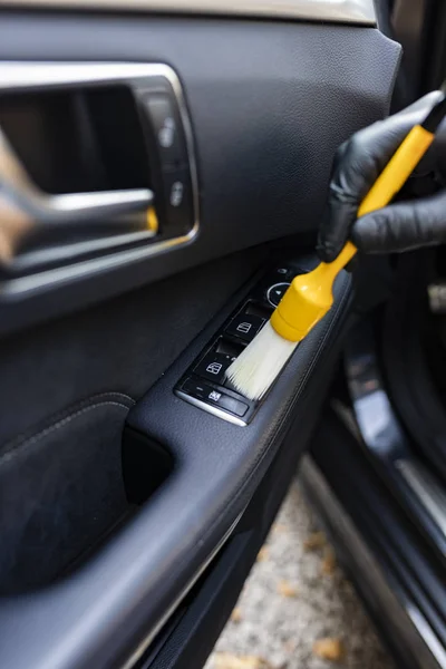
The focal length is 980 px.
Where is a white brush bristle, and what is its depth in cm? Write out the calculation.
Position in the image: (260, 362)
Edges: (239, 391), (280, 336)
Size in pixels = sqrt((280 - 239)**2 + (391 - 336)**2) = 69 px
True size ~ 5.2 cm
Depth = focal length * true size / size in pixels = 980 * 5.2 / 69 = 73.9 cm
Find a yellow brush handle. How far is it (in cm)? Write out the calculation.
Position in the image: (325, 274)
Edges: (282, 335), (425, 129)
Size in pixels = sqrt((425 - 282)**2 + (335 - 129)**2) = 251 px
True size ~ 17.3 cm
Depth = focal length * true size / size in pixels = 980 * 17.3 / 251 = 67.5 cm
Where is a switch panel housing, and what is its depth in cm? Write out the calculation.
Position in the image: (230, 347)
Edges: (203, 409), (288, 262)
Size in pixels = sqrt((288 - 203)**2 + (409 - 262)**2) = 170 px
True size ~ 13.3 cm
Depth = focal length * true size / size in pixels = 980 * 13.3 / 170 = 76.7 cm
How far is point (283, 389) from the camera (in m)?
0.761
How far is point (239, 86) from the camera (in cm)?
68.3
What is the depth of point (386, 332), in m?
1.017
